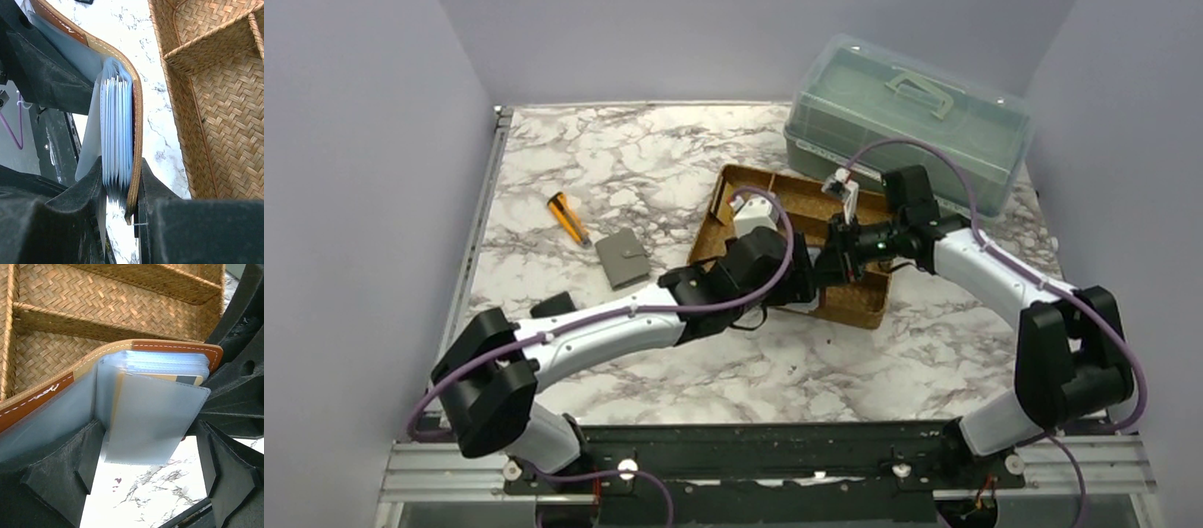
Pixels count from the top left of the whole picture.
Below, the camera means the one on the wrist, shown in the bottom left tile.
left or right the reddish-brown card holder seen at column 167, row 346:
right
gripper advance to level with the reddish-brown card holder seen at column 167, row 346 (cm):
2.5
